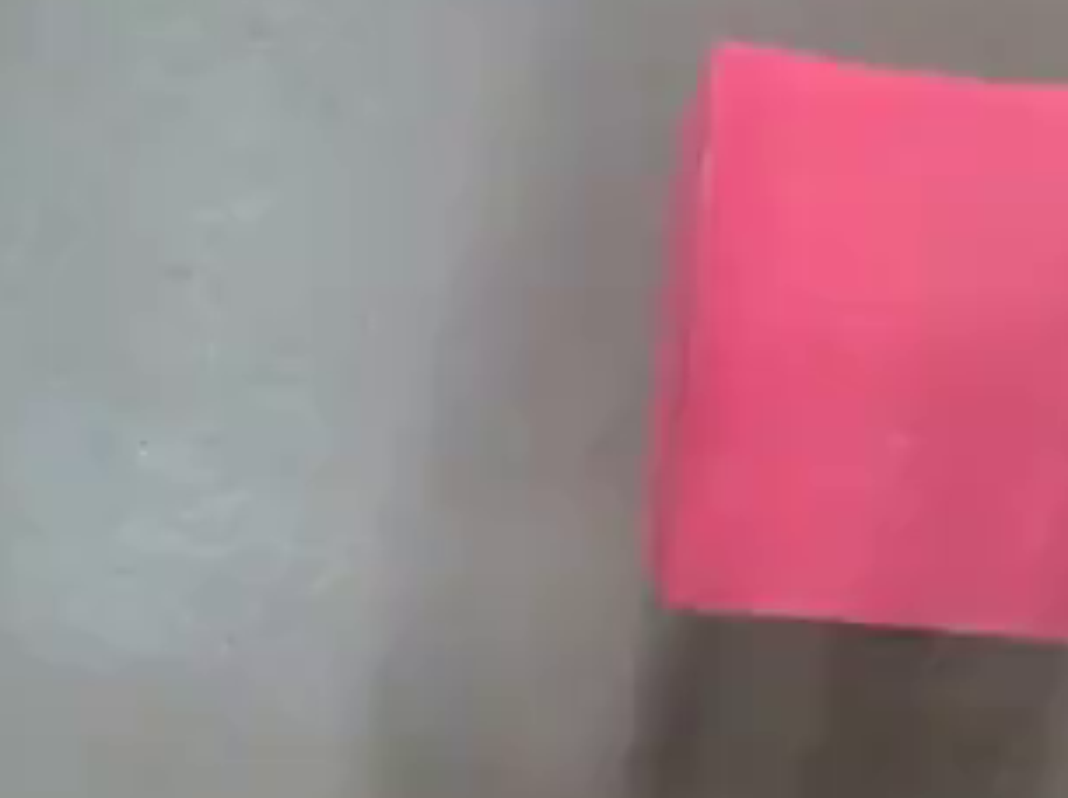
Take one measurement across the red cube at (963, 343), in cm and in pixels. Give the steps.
Actual span ≈ 5.6 cm
Opposite edges: (932, 626), (993, 84)
Apparent span = √((993 - 932)² + (626 - 84)²) = 545 px
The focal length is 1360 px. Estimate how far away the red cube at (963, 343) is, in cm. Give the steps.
Depth = focal length × actual span / apparent span = 1360 × 5.6 / 545 = 14.0 cm
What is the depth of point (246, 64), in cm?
18.6
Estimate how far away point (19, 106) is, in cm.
18.4
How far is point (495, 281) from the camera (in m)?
0.19
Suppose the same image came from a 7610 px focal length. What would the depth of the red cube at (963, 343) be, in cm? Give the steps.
Depth = focal length × actual span / apparent span = 7610 × 5.6 / 545 = 78.2 cm
